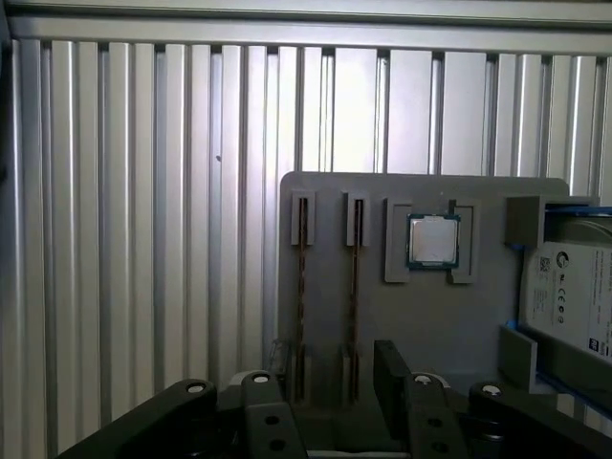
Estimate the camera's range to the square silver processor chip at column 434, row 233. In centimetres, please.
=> The depth is 25.5cm.
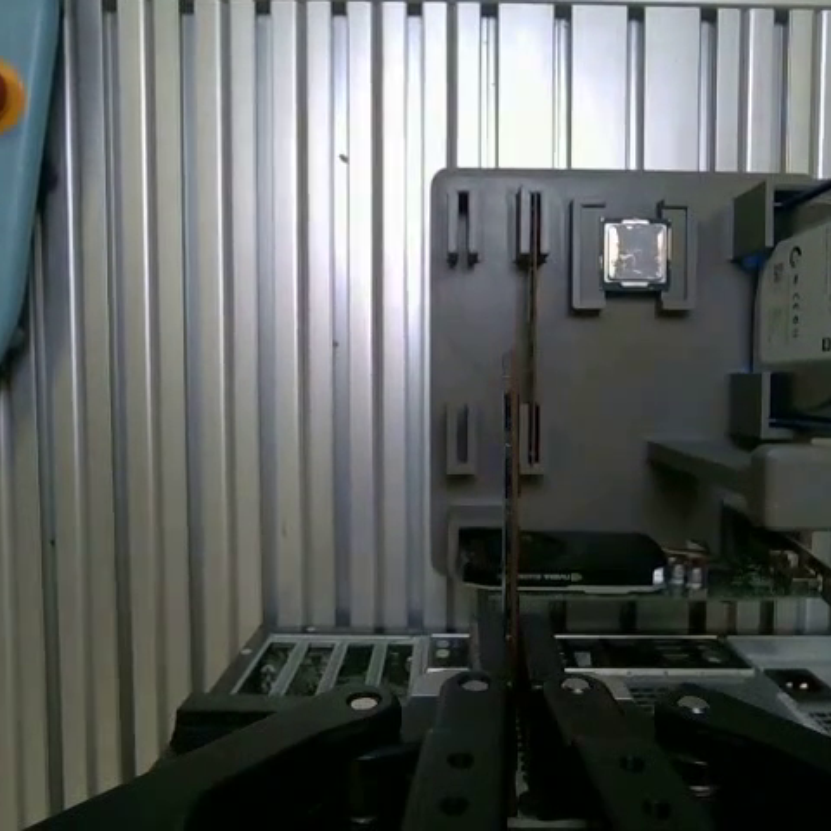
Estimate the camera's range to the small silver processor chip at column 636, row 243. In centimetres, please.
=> The depth is 34.7cm.
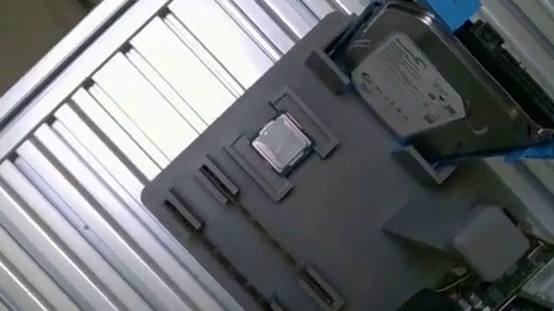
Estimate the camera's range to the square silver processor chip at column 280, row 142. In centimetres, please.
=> The depth is 36.0cm.
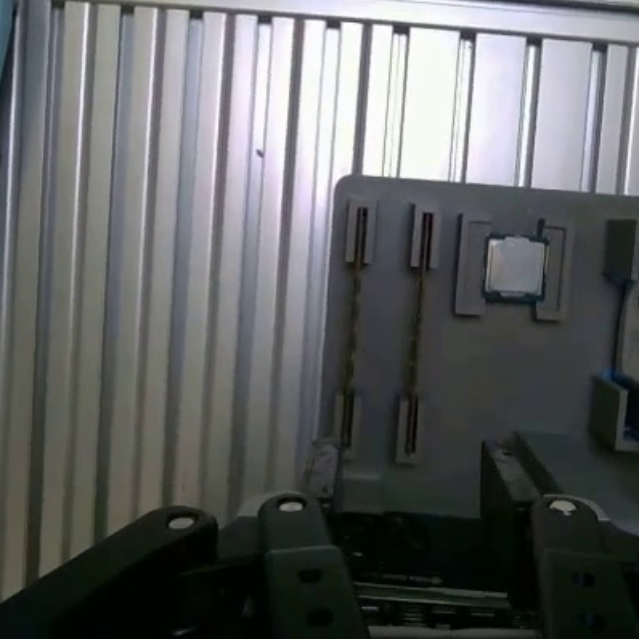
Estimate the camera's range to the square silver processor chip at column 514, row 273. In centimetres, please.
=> The depth is 36.0cm.
